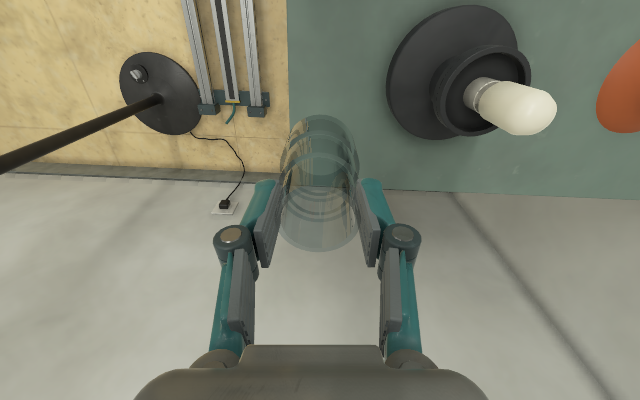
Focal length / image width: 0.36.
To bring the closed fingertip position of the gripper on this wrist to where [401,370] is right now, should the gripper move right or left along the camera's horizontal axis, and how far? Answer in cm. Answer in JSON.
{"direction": "right", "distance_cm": 1.8}

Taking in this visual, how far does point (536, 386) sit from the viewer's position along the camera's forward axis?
538mm

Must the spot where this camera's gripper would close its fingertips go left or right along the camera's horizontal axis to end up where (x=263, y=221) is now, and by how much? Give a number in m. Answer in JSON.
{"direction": "left", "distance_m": 0.024}

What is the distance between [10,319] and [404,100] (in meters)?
0.990

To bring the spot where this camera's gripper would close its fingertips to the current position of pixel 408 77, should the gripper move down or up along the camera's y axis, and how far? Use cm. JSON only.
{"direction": "up", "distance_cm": 12.3}

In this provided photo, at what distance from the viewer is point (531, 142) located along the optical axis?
0.297m

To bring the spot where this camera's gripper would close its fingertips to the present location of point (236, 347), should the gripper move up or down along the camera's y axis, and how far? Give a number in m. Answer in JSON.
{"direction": "down", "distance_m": 0.038}

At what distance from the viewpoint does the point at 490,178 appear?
32.5 cm

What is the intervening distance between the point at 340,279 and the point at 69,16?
1.329 m

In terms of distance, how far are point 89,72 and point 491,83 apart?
1.403 meters

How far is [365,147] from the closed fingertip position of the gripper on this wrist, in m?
0.189

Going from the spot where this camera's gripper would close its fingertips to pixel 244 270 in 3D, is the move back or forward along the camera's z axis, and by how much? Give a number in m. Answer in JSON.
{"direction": "back", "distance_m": 0.046}

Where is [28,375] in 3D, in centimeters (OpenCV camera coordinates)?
(-60.1, 36.2, 51.6)

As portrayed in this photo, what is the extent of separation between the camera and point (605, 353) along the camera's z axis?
0.538 metres

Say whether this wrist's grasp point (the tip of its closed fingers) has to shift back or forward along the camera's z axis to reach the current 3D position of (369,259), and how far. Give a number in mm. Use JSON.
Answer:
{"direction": "back", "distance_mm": 22}

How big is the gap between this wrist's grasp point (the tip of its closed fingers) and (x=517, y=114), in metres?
0.130

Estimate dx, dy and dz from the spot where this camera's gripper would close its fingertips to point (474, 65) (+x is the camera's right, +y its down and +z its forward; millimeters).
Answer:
(119, -108, 54)

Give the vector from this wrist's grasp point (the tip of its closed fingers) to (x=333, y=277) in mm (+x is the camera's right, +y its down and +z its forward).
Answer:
(41, 227, 616)

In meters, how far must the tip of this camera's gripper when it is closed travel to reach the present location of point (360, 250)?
0.745

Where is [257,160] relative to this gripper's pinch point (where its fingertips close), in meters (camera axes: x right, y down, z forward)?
(-0.303, -0.198, 1.079)
